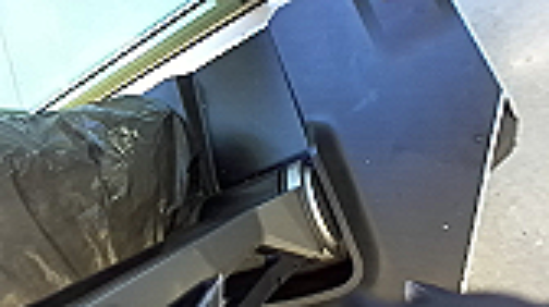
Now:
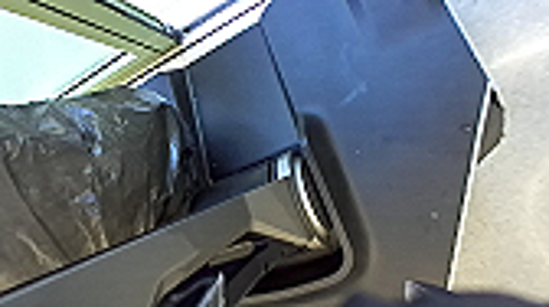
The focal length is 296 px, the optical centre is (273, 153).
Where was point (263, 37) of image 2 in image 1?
[272, 46]
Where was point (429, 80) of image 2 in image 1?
[441, 89]
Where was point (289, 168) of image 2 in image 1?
[299, 178]
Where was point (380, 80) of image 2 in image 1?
[391, 88]
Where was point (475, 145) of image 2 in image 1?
[488, 157]
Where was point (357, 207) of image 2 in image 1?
[367, 217]
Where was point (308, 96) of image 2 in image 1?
[318, 104]
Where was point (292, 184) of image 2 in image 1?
[302, 194]
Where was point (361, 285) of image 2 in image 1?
[371, 296]
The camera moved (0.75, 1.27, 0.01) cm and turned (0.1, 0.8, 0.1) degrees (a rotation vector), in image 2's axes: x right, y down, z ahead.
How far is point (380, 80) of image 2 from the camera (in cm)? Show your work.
Match in image 1: (391, 88)
Lens distortion: small
Corrected for the turn = (391, 88) rotated by (-0.1, -0.8, -0.1) degrees = (386, 89)
Shift in y = 89 - 80 = 9 px, too small to triangulate
Depth by eye: about 39.1 cm
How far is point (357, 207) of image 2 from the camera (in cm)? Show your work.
Match in image 1: (367, 217)
Lens distortion: small
Corrected for the turn = (367, 217) rotated by (-0.1, -0.8, -0.1) degrees = (363, 217)
Shift in y = 217 - 207 = 10 px
Pixels from centre = 217 - 153 = 64 px
Depth = (focal length * move down - pixels from centre * move ahead) / shift = (296 * 1.27 - 64 * 0.01) / 10 = (375.92 - 0.64) / 10 = 375.28 / 10 = 37.5 cm
